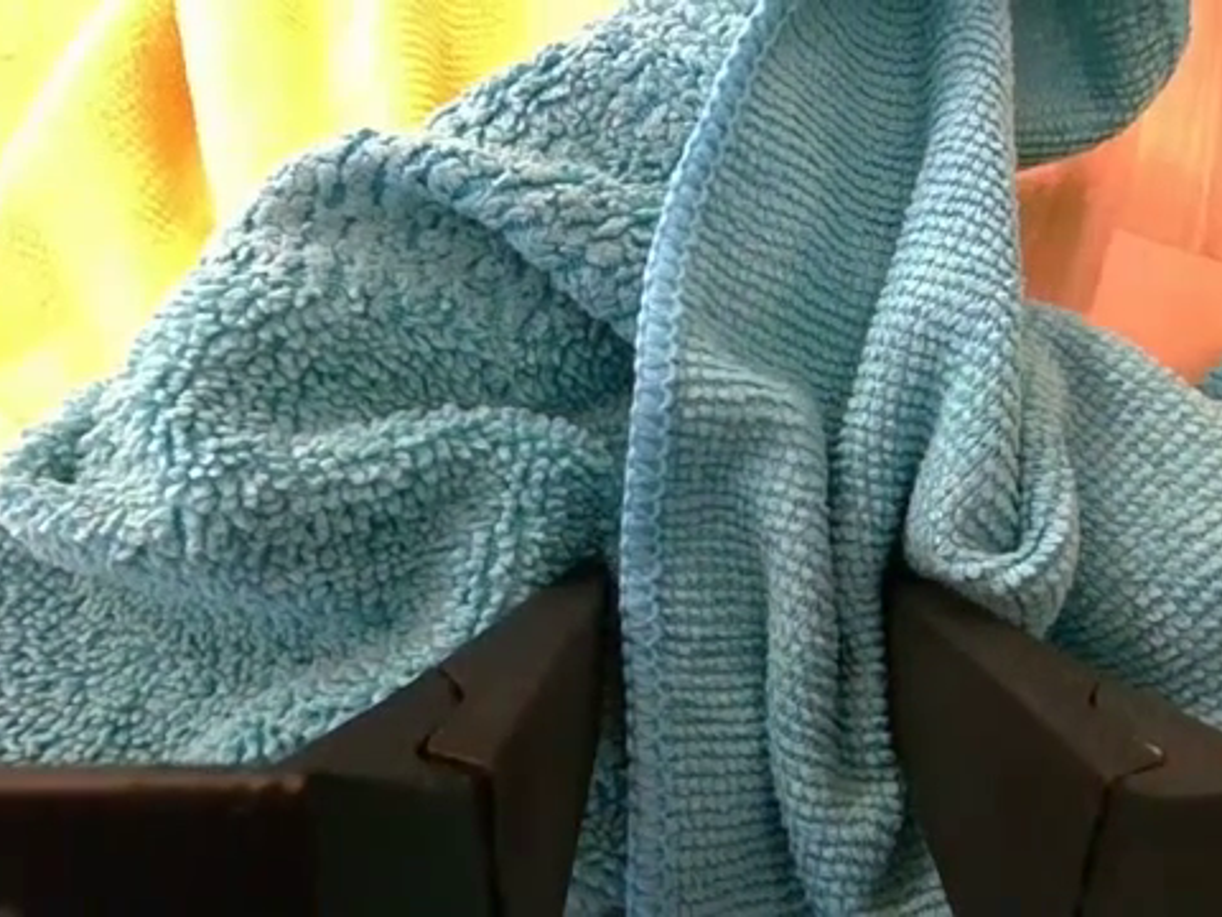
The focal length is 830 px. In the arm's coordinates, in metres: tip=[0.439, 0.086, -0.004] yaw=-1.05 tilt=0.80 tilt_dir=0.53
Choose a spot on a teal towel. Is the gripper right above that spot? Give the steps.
Teal towel: at (495, 434)
Going straight down, the gripper lands at: (757, 610)
Gap right in the image ≈ -0.032 m
Gap up in the image ≈ 0.016 m
Image right, in the arm's axes = (cos(yaw), sin(yaw)) = (cos(-1.05), sin(-1.05)) = (0.498, -0.867)
Image up, in the arm's axes = (-sin(yaw), cos(yaw)) = (0.867, 0.498)
Move = gap right × image right + gap up × image up = -0.032 × (0.498, -0.867) + 0.016 × (0.867, 0.498) = (-0.002, 0.036) m
Target = tip + move = (0.439, 0.086) + (-0.002, 0.036) = (0.437, 0.122) m
Distance to move = √((-0.002)² + 0.036²) = 0.036 m
Lined up (within 0.02 m)? 0.036 ≥ 0.02, so no
